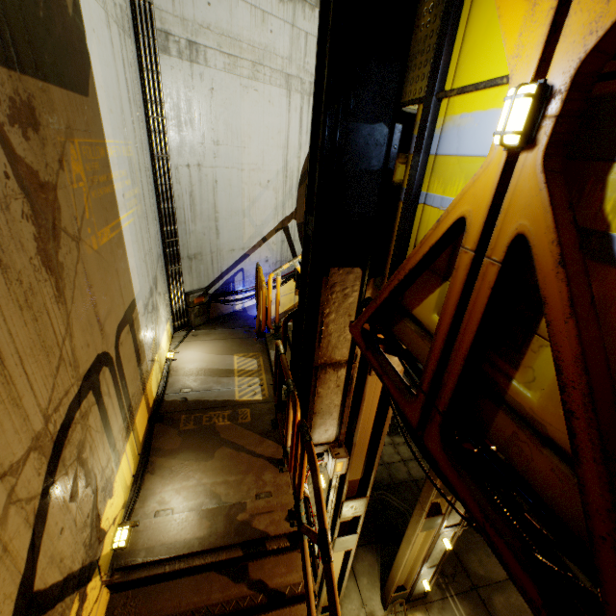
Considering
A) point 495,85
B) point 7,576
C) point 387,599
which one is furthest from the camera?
point 387,599

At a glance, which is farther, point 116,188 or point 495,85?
point 116,188

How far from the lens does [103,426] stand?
2982 millimetres

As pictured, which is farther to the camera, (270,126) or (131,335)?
(270,126)

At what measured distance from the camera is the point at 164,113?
16.6 ft

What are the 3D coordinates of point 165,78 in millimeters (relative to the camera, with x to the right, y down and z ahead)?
(-2299, -3692, 4953)

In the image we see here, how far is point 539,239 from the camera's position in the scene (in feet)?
3.56

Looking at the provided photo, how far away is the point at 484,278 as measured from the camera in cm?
133

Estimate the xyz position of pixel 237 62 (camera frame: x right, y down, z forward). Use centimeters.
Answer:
(-131, -456, 571)

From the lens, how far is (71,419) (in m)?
2.41

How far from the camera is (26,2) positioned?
2025 mm

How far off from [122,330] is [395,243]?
126 inches

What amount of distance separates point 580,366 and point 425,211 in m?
1.28

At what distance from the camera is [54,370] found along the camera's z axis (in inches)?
86.6

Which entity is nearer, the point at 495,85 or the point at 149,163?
the point at 495,85

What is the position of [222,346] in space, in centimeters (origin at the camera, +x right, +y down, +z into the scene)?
(-176, 79, 637)

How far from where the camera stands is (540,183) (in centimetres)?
108

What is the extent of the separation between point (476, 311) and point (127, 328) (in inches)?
150

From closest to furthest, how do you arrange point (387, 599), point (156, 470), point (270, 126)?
point (156, 470) → point (270, 126) → point (387, 599)

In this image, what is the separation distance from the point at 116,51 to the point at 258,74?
3.12 m

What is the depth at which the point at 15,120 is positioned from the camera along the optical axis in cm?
188

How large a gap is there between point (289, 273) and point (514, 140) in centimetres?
782

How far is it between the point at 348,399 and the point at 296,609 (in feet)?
7.07
